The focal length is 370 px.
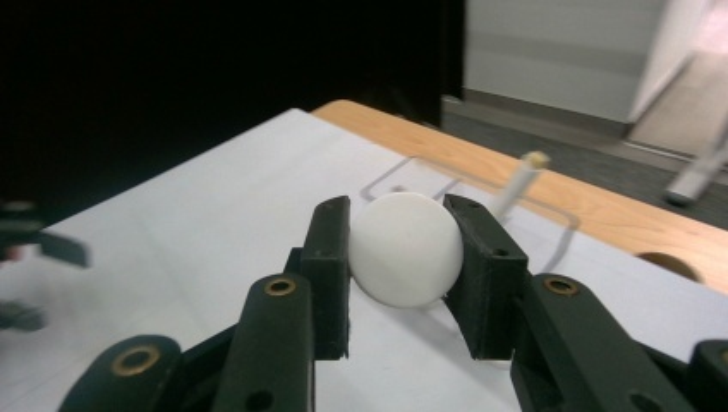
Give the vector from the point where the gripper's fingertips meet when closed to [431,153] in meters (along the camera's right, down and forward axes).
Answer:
(0.086, -0.078, 0.403)

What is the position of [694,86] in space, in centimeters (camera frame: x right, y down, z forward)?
(154.6, -55.4, 173.0)

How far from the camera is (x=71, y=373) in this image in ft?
1.02

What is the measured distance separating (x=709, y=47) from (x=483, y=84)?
4.317 ft

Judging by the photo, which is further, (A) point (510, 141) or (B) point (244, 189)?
(A) point (510, 141)

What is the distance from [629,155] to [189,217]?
1.60 metres

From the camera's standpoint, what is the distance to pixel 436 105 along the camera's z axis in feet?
4.75

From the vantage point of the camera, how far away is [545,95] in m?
1.66

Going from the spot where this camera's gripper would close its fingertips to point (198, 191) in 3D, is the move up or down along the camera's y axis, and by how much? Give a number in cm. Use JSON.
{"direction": "up", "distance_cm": 2.5}

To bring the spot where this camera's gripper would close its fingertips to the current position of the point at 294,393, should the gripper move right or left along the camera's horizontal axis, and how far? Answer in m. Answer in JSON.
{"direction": "left", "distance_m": 0.018}

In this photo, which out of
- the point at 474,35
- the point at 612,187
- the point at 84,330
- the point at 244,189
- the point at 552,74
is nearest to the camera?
the point at 84,330

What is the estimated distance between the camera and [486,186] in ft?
1.39

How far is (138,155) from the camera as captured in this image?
0.93 meters

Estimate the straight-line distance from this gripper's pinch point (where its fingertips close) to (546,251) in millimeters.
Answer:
265

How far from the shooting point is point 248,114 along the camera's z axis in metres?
1.13

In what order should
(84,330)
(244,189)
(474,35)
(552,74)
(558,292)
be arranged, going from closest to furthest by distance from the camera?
(558,292) < (84,330) < (244,189) < (552,74) < (474,35)

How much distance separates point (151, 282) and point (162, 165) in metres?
0.71

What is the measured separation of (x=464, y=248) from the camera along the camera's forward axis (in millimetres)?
86

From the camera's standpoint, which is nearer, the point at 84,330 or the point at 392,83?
the point at 84,330

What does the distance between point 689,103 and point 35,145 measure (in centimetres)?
230.7

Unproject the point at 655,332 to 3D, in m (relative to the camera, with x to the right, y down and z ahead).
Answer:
(0.205, 0.089, 0.260)

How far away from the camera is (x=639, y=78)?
135.5 centimetres

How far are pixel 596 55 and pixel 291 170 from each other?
145.0 cm

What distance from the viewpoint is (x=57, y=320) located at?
0.36m

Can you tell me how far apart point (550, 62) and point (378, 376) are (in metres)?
1.67

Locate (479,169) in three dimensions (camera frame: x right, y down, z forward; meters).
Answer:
(0.147, -0.046, 0.471)

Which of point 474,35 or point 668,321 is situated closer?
point 668,321
